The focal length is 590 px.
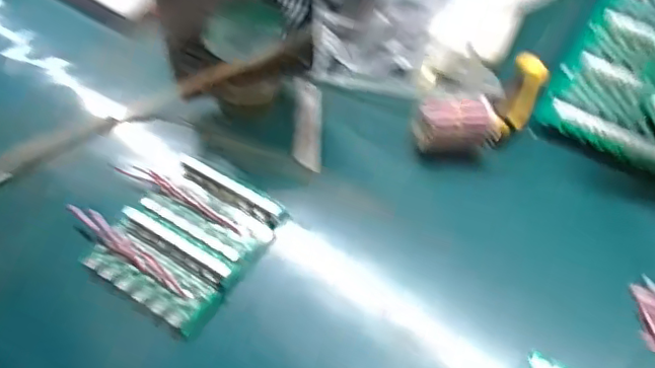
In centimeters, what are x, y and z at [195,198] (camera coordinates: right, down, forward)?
(-10.5, 1.2, 46.1)

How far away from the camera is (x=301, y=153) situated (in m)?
0.502

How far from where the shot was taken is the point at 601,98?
505 mm

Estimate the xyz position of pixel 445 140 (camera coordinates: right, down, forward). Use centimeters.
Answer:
(9.2, -3.4, 46.9)

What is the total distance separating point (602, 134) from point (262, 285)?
0.295 m

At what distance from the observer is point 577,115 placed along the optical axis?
19.15 inches

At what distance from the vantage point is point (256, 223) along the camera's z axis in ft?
1.472

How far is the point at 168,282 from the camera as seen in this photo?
1.351ft

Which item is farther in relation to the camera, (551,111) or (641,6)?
(641,6)

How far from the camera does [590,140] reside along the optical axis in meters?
0.485

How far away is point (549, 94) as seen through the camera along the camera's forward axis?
0.514m

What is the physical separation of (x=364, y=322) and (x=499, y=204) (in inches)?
6.15

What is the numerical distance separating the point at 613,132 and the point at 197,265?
0.341 meters

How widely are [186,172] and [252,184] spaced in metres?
0.055

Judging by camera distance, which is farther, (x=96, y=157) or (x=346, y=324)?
(x=96, y=157)

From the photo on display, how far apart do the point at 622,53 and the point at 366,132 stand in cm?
23.0

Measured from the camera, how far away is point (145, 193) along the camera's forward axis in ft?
1.505

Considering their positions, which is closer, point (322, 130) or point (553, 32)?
point (322, 130)

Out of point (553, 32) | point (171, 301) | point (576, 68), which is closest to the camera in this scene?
point (171, 301)

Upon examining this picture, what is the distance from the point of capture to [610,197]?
0.474 m

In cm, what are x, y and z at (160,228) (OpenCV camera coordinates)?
(-12.7, 3.4, 44.1)

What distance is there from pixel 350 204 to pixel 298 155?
0.061m

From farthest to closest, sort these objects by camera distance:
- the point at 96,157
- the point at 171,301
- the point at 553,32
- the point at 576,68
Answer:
the point at 553,32 → the point at 576,68 → the point at 96,157 → the point at 171,301
